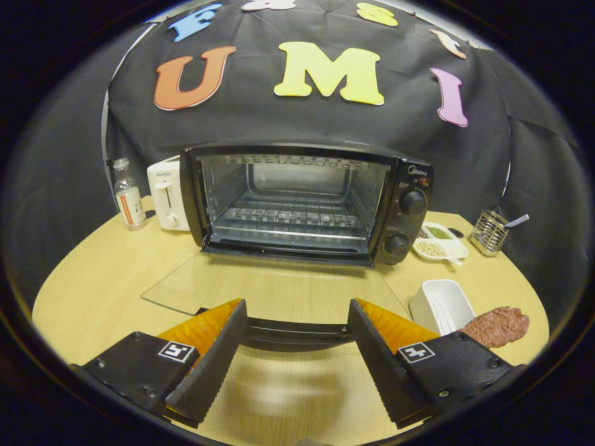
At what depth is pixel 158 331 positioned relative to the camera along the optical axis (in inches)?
6.20

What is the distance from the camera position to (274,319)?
0.211 metres

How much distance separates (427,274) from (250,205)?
37.6cm

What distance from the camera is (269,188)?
485 mm

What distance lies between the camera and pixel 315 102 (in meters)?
0.503

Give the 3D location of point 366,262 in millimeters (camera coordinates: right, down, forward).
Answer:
(106, 69, 290)

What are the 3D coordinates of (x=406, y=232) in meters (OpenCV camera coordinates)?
(0.157, 0.015, 0.259)

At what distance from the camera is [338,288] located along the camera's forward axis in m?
0.270

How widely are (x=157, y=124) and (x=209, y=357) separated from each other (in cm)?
77.6

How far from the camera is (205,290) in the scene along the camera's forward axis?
245 millimetres

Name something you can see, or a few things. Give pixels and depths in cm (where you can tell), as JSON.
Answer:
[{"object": "table", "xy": [103, 297]}, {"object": "white tray", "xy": [442, 305], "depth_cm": 20.7}, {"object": "dropped-open glass door", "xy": [270, 285]}]

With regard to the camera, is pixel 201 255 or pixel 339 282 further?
pixel 201 255

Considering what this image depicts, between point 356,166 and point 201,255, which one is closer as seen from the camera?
point 356,166

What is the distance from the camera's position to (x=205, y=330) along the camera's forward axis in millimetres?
89

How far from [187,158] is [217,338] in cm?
24.5

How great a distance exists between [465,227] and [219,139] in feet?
2.791

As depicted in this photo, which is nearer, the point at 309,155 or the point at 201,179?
the point at 309,155

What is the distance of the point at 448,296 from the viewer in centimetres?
20.8
